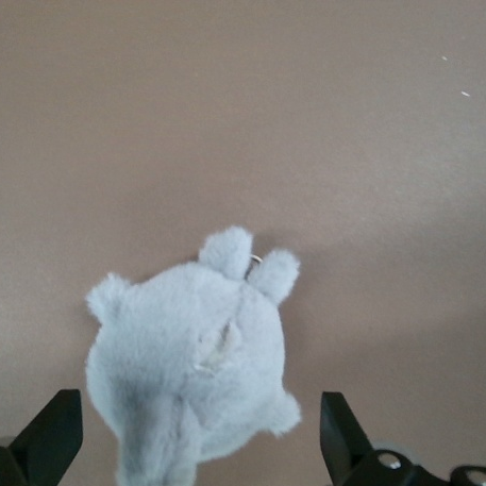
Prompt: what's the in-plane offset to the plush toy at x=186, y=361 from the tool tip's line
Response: 5 millimetres to the left; 24 millimetres up

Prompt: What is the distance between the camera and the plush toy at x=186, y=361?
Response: roughly 159 millimetres

